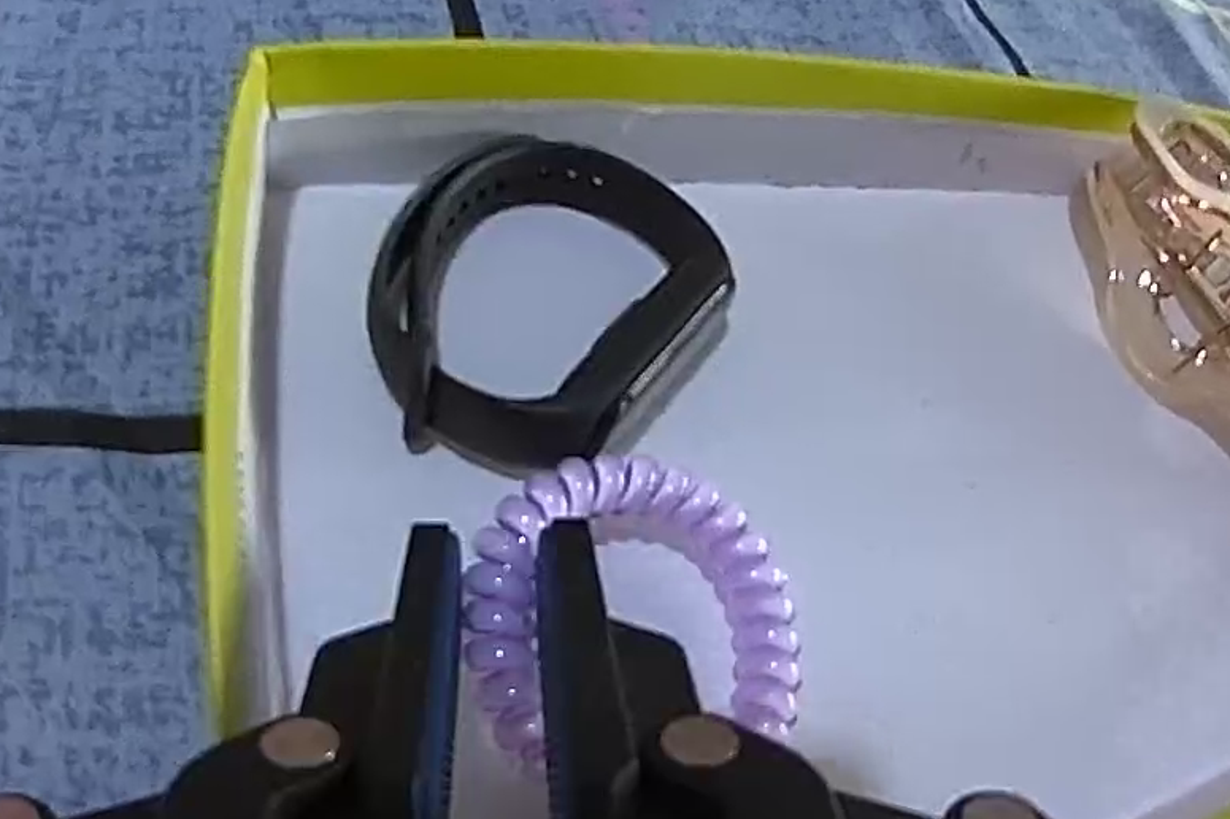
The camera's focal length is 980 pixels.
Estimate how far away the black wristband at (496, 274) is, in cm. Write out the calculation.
Real span ≈ 5.3 cm
Endpoints: (413, 194), (644, 417)
Span in pixels = √((644 − 413)² + (417 − 194)²) = 321 px
Depth = focal length × real span / span in pixels = 980 × 5.3 / 321 = 16.2 cm
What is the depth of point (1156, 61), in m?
0.279
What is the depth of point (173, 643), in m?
0.128
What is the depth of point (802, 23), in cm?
24.4
